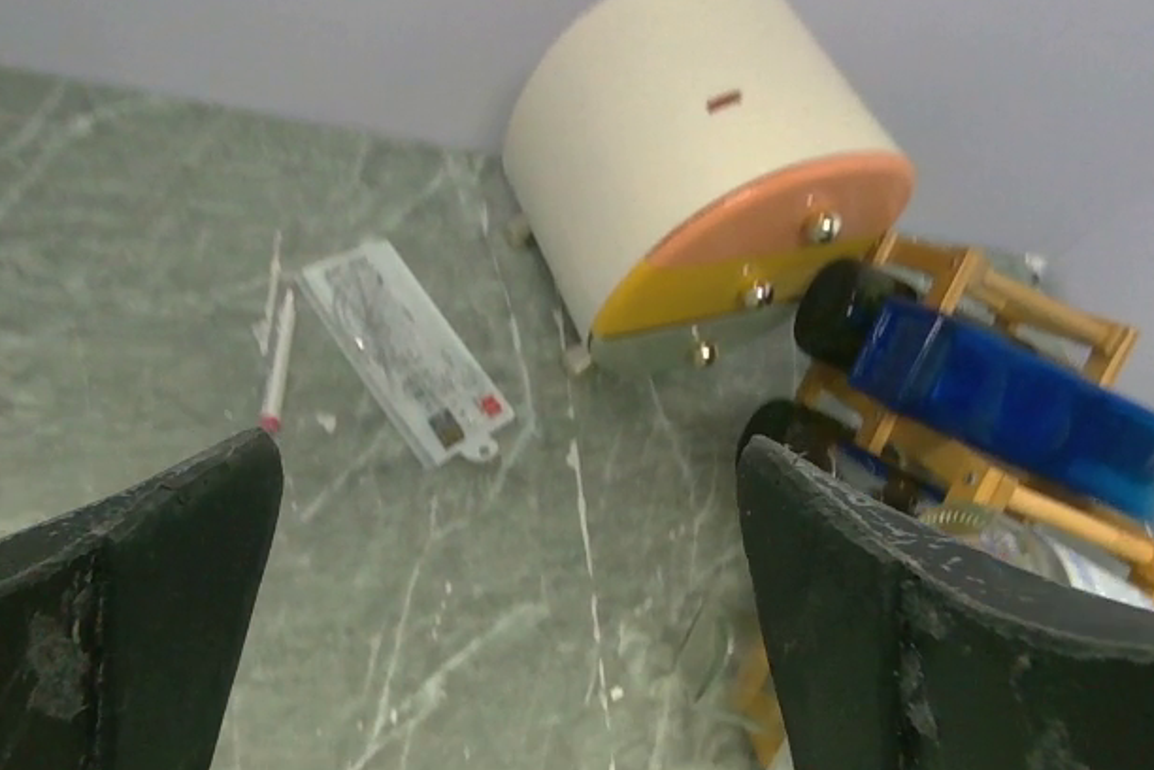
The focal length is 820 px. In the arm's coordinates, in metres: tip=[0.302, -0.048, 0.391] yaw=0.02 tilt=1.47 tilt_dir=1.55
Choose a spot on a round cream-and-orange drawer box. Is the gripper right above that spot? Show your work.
Round cream-and-orange drawer box: at (709, 172)
Going straight down, the gripper lands at: (283, 729)
Gap right in the image ≈ 0.163 m
Gap up in the image ≈ 0.266 m
Image right, in the arm's axes = (cos(yaw), sin(yaw)) = (cos(0.02), sin(0.02)) = (1.000, 0.020)
Image up, in the arm's axes = (-sin(yaw), cos(yaw)) = (-0.020, 1.000)
Move = gap right * image right + gap up * image up = 0.163 * (1.000, 0.020) + 0.266 * (-0.020, 1.000) = (0.158, 0.269) m
Target = tip + move = (0.302, -0.048) + (0.158, 0.269) = (0.460, 0.221) m
Length of the move = sqrt(0.158^2 + 0.269^2) = 0.312 m
Lined up (within 0.02 m)? 0.312 >= 0.02, so no
